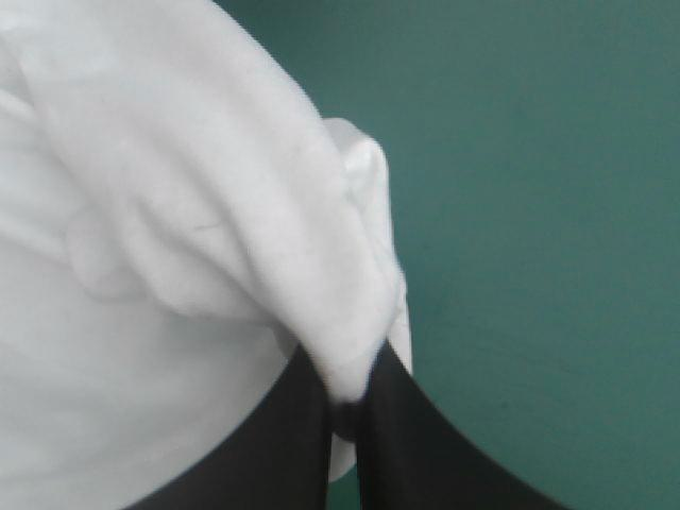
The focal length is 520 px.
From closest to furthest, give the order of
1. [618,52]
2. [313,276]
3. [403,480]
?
[403,480] < [313,276] < [618,52]

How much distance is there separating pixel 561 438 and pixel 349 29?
23.2 cm

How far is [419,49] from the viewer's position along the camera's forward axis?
0.261m

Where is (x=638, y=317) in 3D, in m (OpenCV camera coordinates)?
(0.150, 0.044, 0.266)

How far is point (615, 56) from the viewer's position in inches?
10.23

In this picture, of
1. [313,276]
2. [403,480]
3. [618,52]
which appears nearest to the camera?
[403,480]

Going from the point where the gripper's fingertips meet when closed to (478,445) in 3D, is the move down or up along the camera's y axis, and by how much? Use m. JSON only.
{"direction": "down", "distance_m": 0.078}

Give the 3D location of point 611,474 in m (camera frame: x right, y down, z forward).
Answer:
(0.138, 0.124, 0.268)

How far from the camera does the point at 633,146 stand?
0.262m

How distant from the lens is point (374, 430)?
0.081m

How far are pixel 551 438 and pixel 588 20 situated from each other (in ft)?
0.685

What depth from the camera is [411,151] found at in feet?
0.869

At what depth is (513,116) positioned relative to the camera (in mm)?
263

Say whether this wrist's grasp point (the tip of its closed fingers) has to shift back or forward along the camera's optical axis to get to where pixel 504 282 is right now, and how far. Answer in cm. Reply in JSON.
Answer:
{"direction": "forward", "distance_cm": 14.4}

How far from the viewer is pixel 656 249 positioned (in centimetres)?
26.4

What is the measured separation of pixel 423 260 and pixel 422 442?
19.5 cm

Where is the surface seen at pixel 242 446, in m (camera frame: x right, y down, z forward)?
(-0.013, 0.030, 0.073)

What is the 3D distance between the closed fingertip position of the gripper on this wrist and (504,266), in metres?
0.167

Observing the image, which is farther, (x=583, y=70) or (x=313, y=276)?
(x=583, y=70)

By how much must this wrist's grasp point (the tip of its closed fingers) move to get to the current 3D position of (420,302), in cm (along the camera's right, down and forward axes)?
(4.0, 0.5, 14.6)

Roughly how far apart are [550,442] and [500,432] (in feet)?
0.083

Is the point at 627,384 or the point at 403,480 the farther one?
the point at 627,384

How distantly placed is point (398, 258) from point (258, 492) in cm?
21.1

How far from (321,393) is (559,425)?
8.80 inches

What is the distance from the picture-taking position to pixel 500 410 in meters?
0.269

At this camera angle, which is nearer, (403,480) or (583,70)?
(403,480)

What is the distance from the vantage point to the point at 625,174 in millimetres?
263
